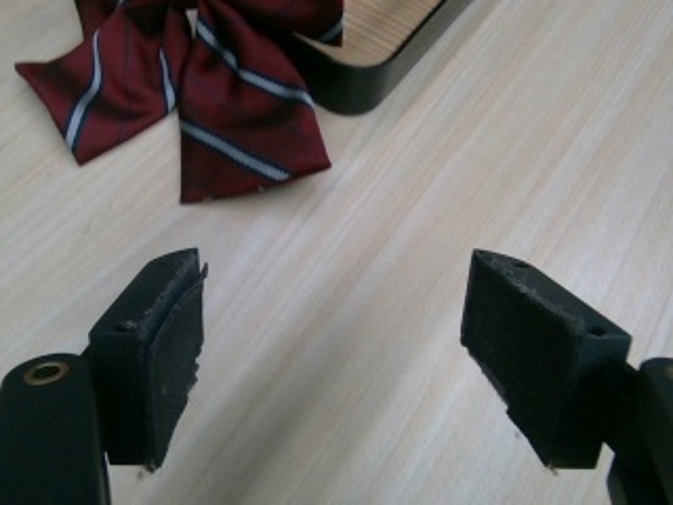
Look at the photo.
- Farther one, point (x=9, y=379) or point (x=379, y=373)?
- point (x=379, y=373)
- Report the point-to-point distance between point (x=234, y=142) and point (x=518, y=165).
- ~127 millimeters
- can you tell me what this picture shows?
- a robot gripper's two open jaws are over a pale wood-grain surface, with a dark red striped bow and the corner of a black-rimmed wooden tray-like object near the top.
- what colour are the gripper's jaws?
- they're black.
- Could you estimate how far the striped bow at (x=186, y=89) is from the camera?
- ~194 millimeters
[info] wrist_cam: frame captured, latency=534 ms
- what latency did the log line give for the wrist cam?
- 534 ms
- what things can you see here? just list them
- a striped bow, part of a black-rimmed tray-like object, two gripper jaws and a wood-grain surface.
